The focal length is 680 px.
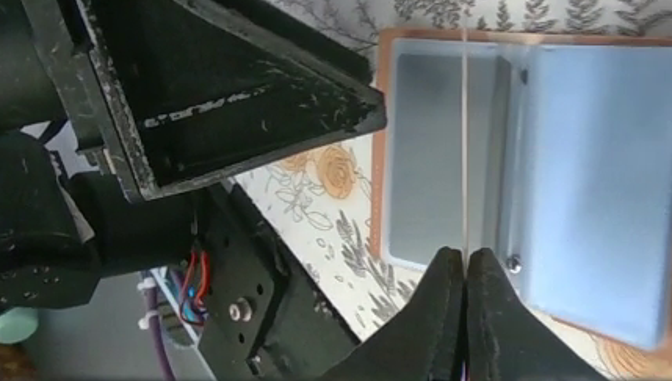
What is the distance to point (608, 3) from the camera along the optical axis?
0.712 feet

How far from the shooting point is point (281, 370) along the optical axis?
15.60 inches

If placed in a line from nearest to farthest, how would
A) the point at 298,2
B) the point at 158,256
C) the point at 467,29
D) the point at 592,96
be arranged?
the point at 592,96, the point at 467,29, the point at 298,2, the point at 158,256

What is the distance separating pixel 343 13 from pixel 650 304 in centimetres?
19.8

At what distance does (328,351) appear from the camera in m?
0.363

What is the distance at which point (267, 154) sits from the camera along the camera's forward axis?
9.25 inches

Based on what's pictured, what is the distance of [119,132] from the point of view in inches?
8.74

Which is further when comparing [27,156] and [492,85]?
[27,156]

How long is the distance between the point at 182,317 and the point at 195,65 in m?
0.282

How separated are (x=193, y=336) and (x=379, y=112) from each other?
0.285 metres

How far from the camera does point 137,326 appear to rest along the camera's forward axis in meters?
0.543

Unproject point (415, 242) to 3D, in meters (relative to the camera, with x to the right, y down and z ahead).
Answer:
(0.034, 0.022, 0.284)

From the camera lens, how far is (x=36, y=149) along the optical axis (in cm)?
38.3

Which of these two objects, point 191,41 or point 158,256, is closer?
point 191,41

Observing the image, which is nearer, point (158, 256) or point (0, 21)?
point (0, 21)

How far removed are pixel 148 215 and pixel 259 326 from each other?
89mm

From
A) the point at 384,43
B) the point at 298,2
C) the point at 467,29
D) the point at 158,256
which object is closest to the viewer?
the point at 467,29

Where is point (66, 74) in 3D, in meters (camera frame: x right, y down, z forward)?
(-0.080, -0.035, 0.224)

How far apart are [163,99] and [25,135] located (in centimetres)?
19.0

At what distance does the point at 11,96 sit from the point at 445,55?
0.497 feet

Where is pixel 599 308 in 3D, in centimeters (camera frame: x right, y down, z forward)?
(8.7, 3.9, 21.4)

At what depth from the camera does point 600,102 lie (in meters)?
0.209

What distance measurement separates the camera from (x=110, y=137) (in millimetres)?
224
